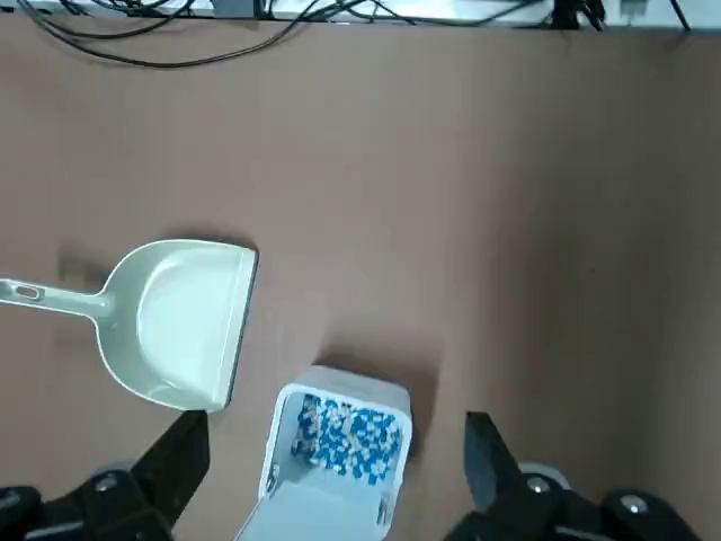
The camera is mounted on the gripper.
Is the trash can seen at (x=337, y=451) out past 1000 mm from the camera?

no

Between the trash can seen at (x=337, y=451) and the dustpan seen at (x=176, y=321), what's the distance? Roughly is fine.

287 mm

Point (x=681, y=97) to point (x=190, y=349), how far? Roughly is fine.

717 mm

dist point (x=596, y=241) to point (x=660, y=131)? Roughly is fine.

156 mm

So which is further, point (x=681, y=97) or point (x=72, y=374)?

point (x=72, y=374)

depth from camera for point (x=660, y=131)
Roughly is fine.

538 mm

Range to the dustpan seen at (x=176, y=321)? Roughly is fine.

614 mm

